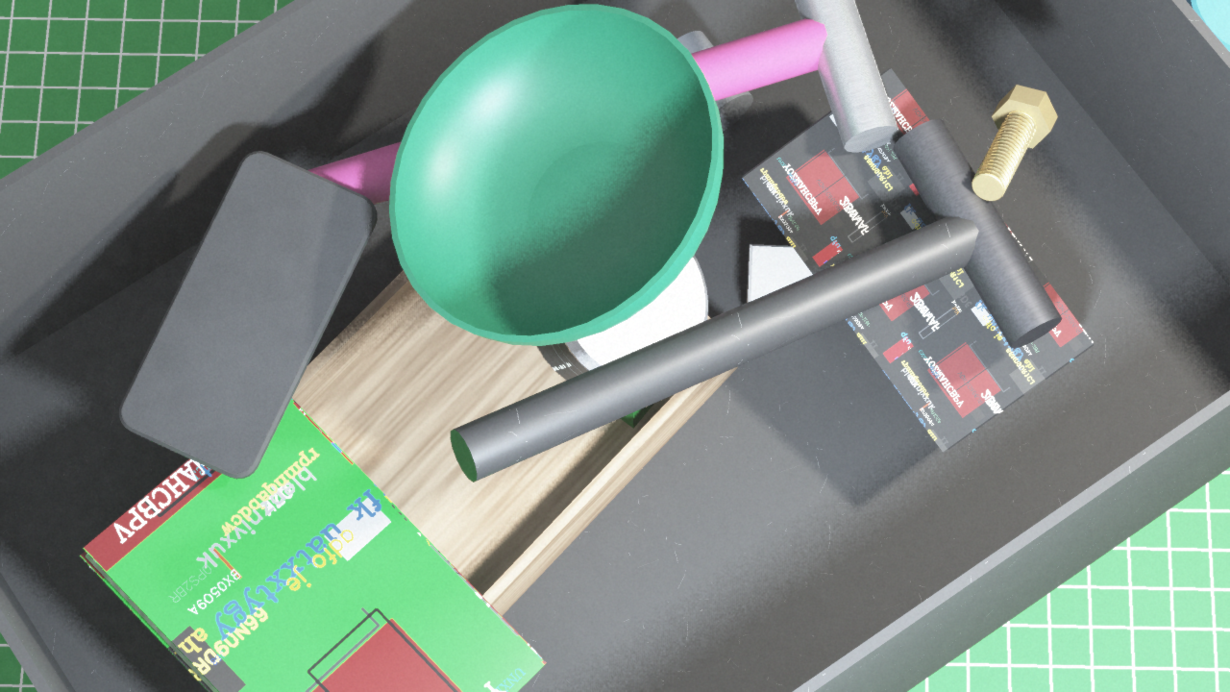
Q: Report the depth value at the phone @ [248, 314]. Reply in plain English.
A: The depth of the phone @ [248, 314] is 4.2 ft.
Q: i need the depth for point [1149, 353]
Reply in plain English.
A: From where the picture was taken, point [1149, 353] is about 4.6 ft away.
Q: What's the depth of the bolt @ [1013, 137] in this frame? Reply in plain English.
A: Relative to the camera, the bolt @ [1013, 137] sits at a depth of 4.2 ft.
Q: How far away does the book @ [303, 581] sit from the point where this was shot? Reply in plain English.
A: In this image, the depth of the book @ [303, 581] is roughly 4.2 ft.
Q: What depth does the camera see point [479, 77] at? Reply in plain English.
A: The scene depth at point [479, 77] is 4.2 ft.
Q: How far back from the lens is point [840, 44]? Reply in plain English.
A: From where the picture was taken, point [840, 44] is about 4.3 ft away.
